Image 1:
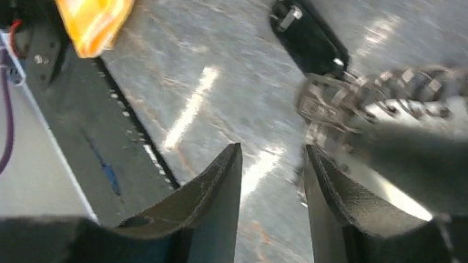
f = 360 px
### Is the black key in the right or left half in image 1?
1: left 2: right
2: right

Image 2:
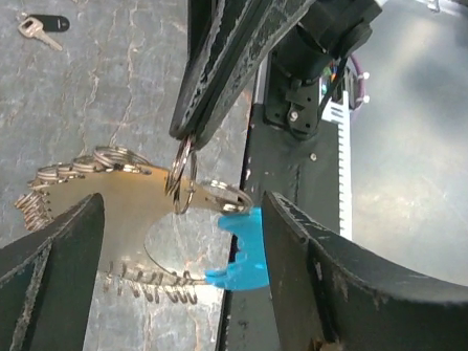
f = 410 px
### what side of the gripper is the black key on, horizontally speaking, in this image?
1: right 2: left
2: left

